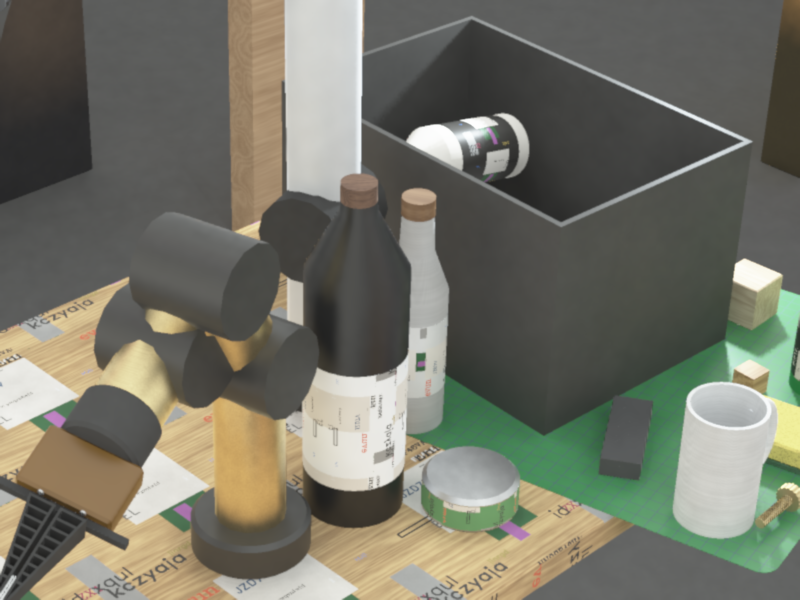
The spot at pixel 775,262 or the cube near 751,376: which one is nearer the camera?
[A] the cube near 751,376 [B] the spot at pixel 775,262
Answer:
A
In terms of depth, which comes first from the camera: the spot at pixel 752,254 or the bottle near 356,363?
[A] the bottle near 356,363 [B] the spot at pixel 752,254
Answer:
A
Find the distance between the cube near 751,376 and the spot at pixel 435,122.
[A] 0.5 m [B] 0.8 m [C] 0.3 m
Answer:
A
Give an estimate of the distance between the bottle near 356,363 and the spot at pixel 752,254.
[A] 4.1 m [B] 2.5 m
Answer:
B
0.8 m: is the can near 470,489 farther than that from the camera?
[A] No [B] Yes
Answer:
B
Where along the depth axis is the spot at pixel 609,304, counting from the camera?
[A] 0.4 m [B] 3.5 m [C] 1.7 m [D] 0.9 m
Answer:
C
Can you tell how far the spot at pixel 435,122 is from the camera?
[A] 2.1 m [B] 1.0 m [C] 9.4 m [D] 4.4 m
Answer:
A
